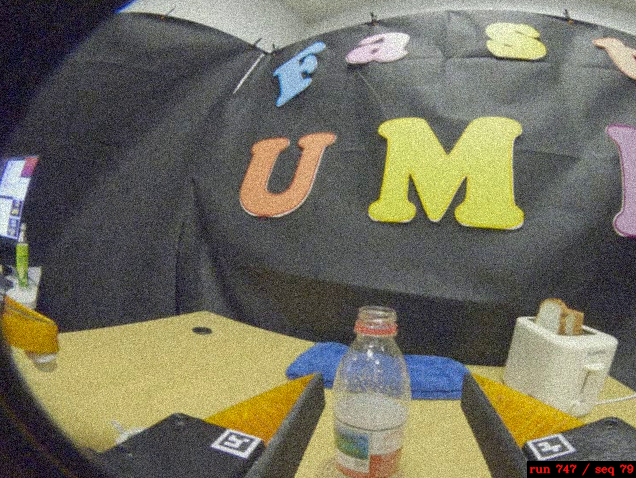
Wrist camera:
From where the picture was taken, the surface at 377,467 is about 15.7 centimetres away.
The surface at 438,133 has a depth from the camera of 60.5 centimetres.
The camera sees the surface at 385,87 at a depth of 72.9 centimetres.
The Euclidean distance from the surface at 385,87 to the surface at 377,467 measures 95.4 centimetres.
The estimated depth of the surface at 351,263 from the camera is 68.0 centimetres.
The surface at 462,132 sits 56.6 centimetres from the camera.
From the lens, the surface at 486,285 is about 49.4 centimetres away.
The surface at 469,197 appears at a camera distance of 53.7 centimetres.
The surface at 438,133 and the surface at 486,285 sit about 43.5 centimetres from each other.
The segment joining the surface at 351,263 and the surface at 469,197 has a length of 33.2 centimetres.
